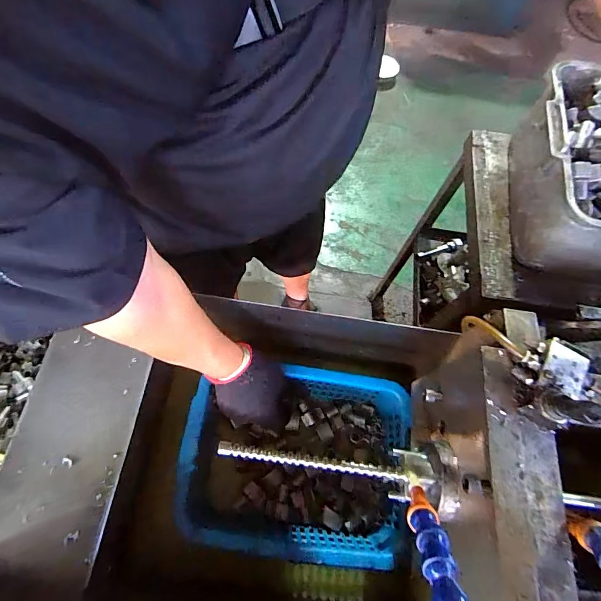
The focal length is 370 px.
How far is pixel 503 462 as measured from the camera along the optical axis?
13.02 inches

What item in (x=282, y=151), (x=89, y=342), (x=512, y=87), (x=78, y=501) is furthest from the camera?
(x=512, y=87)

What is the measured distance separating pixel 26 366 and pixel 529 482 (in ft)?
3.25

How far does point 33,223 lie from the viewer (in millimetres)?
211

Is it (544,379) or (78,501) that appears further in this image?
(78,501)

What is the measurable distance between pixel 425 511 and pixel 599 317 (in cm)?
34.1

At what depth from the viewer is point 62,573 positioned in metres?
0.42

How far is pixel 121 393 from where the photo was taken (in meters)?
0.50

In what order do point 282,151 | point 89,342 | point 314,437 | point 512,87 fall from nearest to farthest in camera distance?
point 282,151 < point 89,342 < point 314,437 < point 512,87

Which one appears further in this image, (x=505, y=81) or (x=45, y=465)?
(x=505, y=81)

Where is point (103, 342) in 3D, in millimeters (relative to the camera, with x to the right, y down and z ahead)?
(-283, 60, 523)

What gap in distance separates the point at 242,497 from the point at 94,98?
55.3cm

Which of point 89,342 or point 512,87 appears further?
point 512,87

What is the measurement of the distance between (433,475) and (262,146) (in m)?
0.36

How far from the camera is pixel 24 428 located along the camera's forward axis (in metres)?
0.48

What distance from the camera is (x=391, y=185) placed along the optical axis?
164.4 cm

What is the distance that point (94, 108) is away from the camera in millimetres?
194

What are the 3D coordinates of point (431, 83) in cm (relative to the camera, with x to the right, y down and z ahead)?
(73.9, -122.7, 212.2)

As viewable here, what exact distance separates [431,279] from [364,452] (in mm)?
479

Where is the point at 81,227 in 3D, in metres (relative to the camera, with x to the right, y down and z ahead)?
(-0.143, -0.048, 0.238)

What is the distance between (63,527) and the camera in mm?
441

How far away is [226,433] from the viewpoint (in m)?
0.59

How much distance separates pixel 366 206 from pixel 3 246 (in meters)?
1.48
